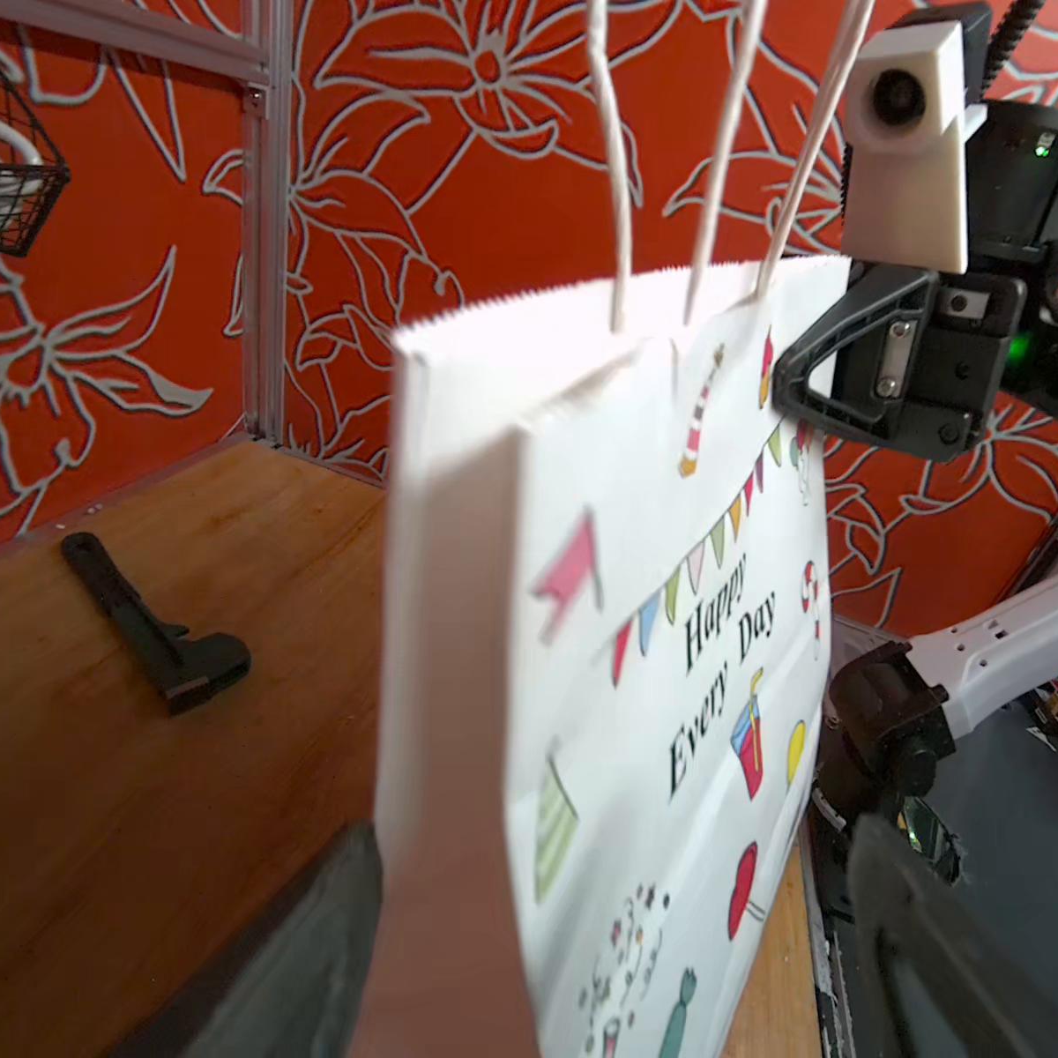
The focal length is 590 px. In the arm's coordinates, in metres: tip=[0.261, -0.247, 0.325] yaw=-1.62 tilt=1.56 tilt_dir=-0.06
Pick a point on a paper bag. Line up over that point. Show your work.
Paper bag: pixel (551, 780)
Spot straight below the gripper: (572, 960)
Offset right in the image ≈ -0.010 m
Offset up in the image ≈ 0.007 m
Image right, in the arm's axes = (cos(yaw), sin(yaw)) = (cos(-1.62), sin(-1.62)) = (-0.049, -0.999)
Image up, in the arm's axes = (-sin(yaw), cos(yaw)) = (0.999, -0.049)
Move = offset right × image right + offset up × image up = -0.010 × (-0.049, -0.999) + 0.007 × (0.999, -0.049) = (0.007, 0.010) m
New position = tip + move = (0.261, -0.247) + (0.007, 0.010) = (0.268, -0.237) m
Distance to move = √(0.007² + 0.010²) = 0.012 m
Lined up already (within 0.02 m)? 0.012 < 0.02, so yes
